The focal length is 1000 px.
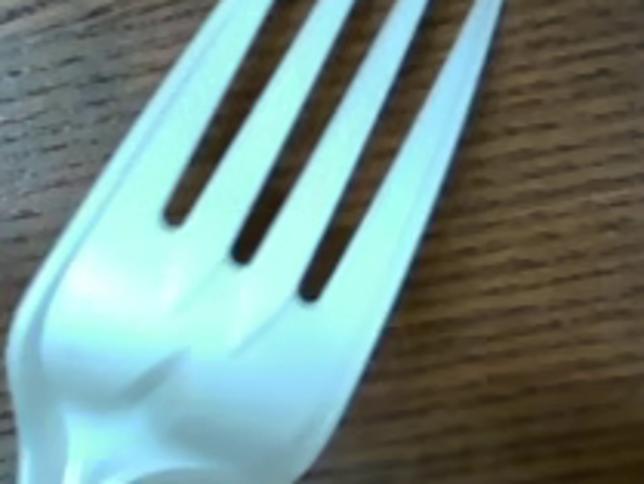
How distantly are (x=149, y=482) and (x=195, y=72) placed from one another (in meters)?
0.04

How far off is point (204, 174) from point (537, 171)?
31mm

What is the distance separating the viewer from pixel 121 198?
9.2 cm

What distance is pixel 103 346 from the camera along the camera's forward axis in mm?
95

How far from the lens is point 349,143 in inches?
3.65

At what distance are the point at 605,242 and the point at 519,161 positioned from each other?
0.01 metres

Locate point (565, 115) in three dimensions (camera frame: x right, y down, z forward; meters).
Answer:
(0.022, -0.012, 0.094)

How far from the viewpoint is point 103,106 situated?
0.303ft

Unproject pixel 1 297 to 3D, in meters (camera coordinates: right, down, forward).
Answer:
(-0.032, 0.006, 0.097)

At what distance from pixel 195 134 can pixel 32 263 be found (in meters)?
0.02

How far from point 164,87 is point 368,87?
0.02 metres

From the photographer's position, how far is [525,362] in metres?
0.10

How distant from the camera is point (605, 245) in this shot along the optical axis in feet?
0.32

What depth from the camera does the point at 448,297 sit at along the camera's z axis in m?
0.10

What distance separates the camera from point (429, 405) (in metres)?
0.10

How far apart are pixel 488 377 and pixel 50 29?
5.4 centimetres

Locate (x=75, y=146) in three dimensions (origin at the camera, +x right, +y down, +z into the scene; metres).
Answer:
(-0.024, -0.009, 0.093)

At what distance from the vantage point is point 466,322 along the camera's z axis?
0.325ft
